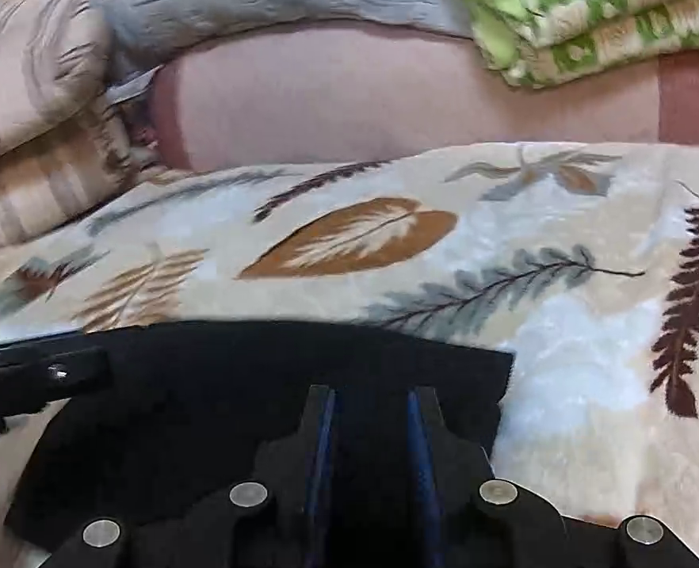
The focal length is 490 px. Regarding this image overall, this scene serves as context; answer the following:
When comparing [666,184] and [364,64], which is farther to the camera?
[364,64]

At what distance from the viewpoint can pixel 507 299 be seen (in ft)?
0.88

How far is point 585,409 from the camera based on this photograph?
18.5 centimetres

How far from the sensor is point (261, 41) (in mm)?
581

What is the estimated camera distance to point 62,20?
451 mm

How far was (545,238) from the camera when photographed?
31.5 centimetres

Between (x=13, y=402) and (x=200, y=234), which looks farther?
(x=200, y=234)

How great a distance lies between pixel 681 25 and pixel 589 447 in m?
0.45

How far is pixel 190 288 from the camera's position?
1.159 feet

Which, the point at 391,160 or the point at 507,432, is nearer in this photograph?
the point at 507,432

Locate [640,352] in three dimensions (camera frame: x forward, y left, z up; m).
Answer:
(0.213, -0.146, -0.035)

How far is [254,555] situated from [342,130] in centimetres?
55.8

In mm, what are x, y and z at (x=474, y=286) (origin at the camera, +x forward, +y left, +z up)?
(295, -77, -2)

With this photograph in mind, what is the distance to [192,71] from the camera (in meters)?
0.64

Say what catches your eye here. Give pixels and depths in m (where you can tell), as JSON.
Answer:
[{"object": "pants", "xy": [214, 443]}, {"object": "blanket", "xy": [594, 300], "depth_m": 0.248}]

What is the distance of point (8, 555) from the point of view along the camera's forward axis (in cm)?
16.8

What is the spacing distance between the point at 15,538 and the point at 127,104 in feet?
2.33

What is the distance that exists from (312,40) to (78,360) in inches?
20.91
